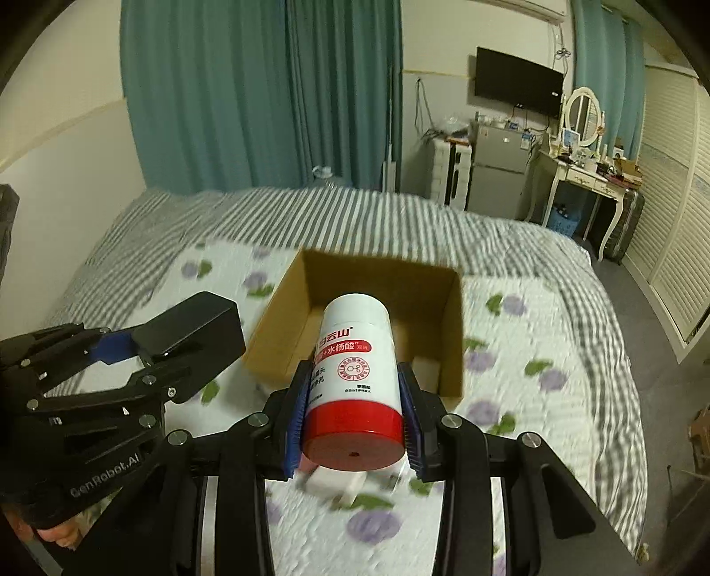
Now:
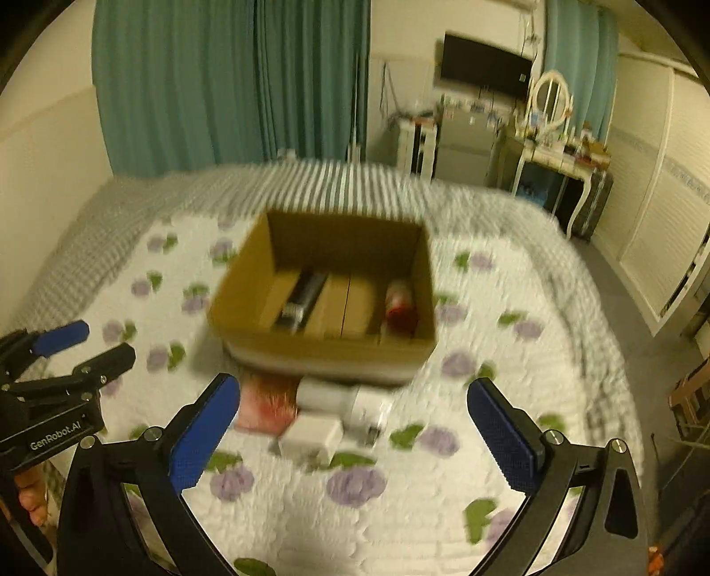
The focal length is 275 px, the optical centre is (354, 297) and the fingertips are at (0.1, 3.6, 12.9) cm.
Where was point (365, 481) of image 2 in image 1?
[383, 523]
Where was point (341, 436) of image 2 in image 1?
[365, 479]
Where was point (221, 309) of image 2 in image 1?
[255, 348]
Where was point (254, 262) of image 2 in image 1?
[289, 302]
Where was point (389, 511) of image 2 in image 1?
[401, 551]
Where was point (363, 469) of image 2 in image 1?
[382, 512]
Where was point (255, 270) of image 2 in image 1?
[290, 310]
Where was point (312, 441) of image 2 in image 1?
[336, 487]
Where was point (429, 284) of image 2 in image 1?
[460, 328]
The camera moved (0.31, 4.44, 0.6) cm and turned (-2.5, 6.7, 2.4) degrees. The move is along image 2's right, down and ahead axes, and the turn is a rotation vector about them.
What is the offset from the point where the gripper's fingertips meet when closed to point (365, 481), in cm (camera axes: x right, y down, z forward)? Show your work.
In image 1: (383, 523)
Lens distortion: too large to triangulate
Depth by eye: about 19.7 cm
Right of the camera: about 1.0 cm
Down from the camera: about 15.9 cm
From the fingertips = (right, down, depth) - fingertips = (1.0, 15.9, 19.7) - (0.1, 3.6, 12.9) = (0.9, 12.3, 6.8) cm
Between the fingers? no
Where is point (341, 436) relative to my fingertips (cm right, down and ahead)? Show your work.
In image 1: (365, 479)
Lens distortion: too large to triangulate
Depth by eye: about 25.3 cm
Right of the camera: about -1.3 cm
Down from the camera: about 14.1 cm
From the fingertips = (right, down, depth) - fingertips = (-1.3, 14.1, 25.3) - (0.1, 3.6, 12.9) = (-1.4, 10.5, 12.4) cm
Between the fingers? no
